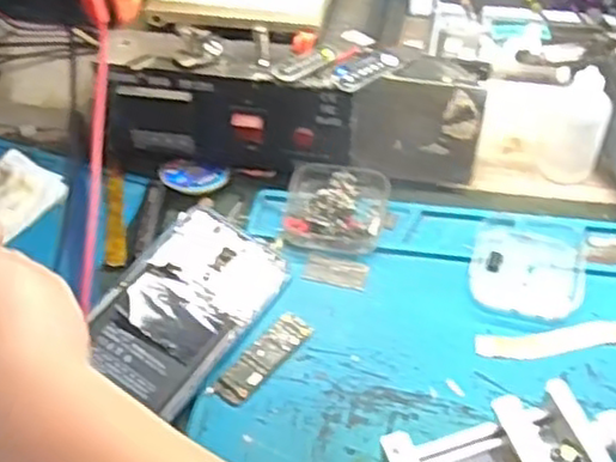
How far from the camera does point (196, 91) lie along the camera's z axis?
0.485m

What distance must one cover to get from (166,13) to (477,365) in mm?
289

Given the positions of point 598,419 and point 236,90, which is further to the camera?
point 236,90

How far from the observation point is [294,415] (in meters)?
0.415

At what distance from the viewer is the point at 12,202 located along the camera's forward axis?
1.707 ft

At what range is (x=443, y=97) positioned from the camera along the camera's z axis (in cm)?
49.3

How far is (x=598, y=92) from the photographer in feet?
1.573

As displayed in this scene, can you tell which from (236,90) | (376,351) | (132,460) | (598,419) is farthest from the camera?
(236,90)

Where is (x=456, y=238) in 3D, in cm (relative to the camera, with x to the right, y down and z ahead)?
(9.4, 0.5, 49.3)

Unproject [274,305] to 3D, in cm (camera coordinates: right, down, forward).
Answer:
(-2.0, 4.4, 45.8)

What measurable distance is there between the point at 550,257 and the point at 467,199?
7.7cm

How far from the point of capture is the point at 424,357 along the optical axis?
436mm

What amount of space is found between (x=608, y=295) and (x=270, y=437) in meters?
0.211

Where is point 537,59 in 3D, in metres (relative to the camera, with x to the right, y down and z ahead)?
(0.180, -0.135, 0.609)

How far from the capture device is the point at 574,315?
1.459 ft

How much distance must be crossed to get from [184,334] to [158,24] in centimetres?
20.1

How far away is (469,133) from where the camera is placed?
1.636 ft

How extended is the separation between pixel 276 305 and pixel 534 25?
33.2 cm

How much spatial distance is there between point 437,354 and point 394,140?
5.88 inches

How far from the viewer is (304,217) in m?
0.490

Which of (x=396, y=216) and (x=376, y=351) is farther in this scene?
(x=396, y=216)

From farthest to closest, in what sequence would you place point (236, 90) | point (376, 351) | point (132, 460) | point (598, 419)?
point (236, 90)
point (376, 351)
point (598, 419)
point (132, 460)
